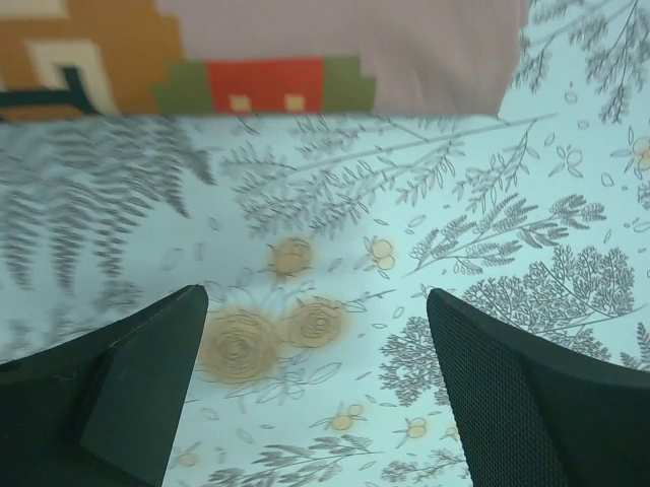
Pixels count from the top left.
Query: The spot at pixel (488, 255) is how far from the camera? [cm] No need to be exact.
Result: 21 cm
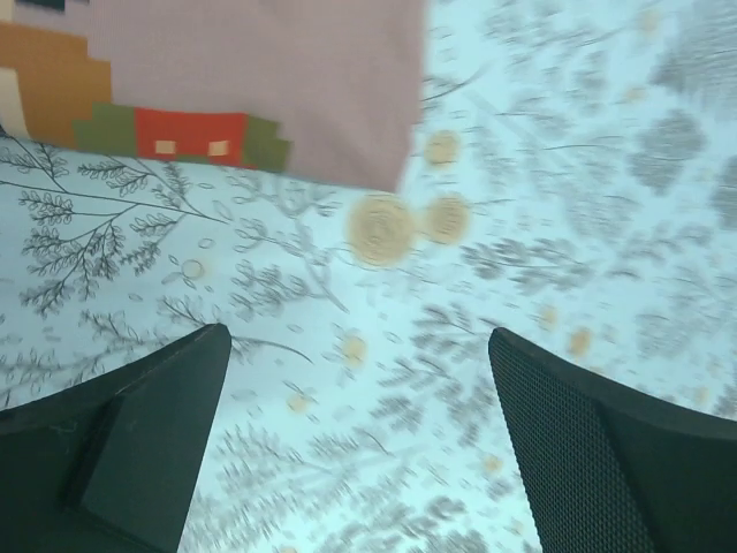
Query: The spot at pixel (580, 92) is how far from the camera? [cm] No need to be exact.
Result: 27 cm
